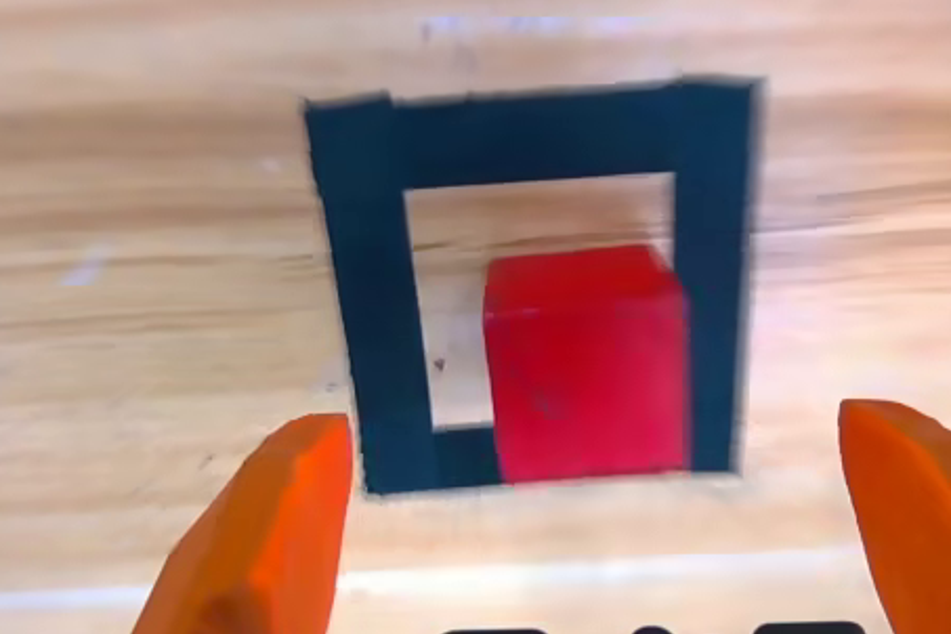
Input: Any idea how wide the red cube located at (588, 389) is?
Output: around 3.9 centimeters
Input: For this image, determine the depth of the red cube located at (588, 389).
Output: around 16.9 centimeters
